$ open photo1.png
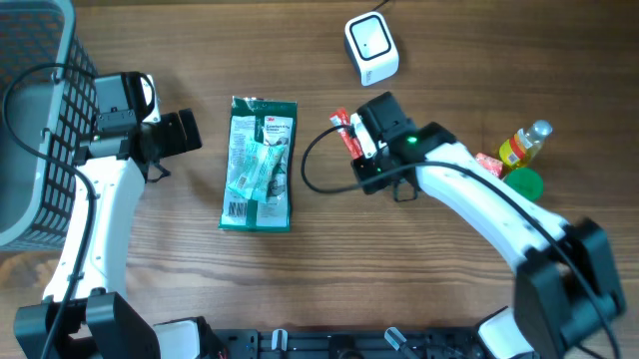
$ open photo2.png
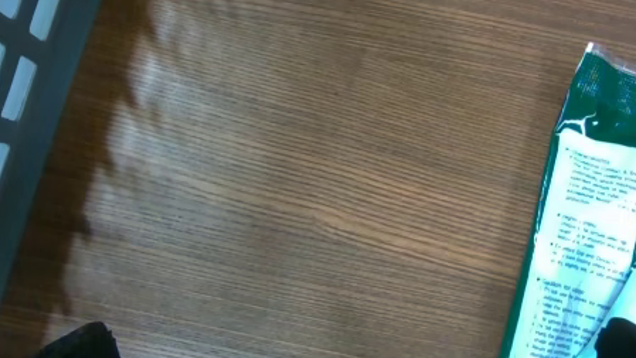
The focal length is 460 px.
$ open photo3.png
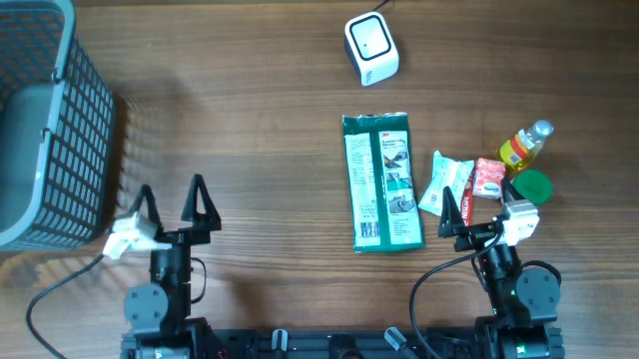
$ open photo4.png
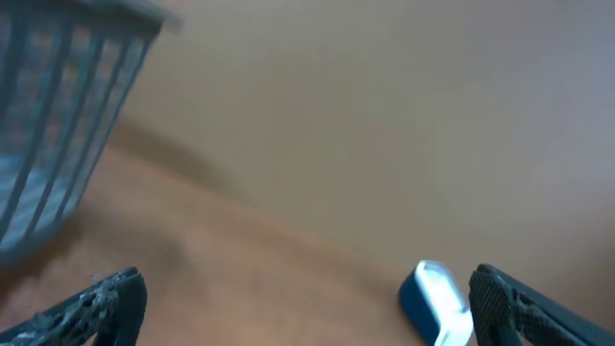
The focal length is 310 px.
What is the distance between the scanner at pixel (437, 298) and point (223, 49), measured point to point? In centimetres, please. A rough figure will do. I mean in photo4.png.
Somewhere around 55 centimetres.

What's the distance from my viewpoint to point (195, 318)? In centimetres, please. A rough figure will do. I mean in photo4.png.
That's 34 centimetres.

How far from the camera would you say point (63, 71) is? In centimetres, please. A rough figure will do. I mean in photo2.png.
Somewhere near 23 centimetres.

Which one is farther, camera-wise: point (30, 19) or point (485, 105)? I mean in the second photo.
Point (485, 105), I'd say.

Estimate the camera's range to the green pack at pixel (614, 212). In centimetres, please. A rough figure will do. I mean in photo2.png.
About 22 centimetres from the camera.

